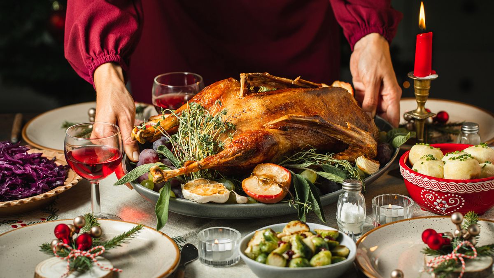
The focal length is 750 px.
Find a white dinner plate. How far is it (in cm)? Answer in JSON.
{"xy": [54, 122], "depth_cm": 156.9}
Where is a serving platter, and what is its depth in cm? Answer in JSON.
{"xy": [245, 208], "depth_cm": 105.0}
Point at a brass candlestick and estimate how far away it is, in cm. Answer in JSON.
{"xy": [420, 103], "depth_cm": 130.9}
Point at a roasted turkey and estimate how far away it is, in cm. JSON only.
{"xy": [274, 122], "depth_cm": 115.9}
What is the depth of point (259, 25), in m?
1.68
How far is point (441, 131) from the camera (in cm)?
142.8
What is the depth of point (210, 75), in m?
1.76
